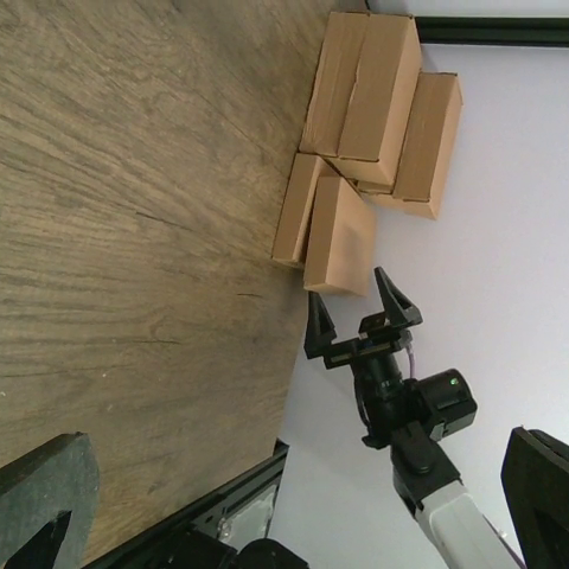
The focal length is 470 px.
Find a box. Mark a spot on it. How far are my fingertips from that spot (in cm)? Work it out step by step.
Where the fingertips would meet: pixel (300, 457), depth ≈ 9.5 cm
Box: pixel (344, 222), depth ≈ 59.9 cm
Forward = object depth − fingertip depth = 59.9 − 9.5 = 50.4 cm
Right of the fingertips ≈ 6.0 cm
Down from the fingertips ≈ -12.0 cm
Total distance = √(forward² + right² + down²) = √(50.4² + 6.0² + (-12.0)²) = 52.2 cm
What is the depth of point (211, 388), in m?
0.522
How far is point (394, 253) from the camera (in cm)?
75.8
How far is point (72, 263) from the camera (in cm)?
31.3
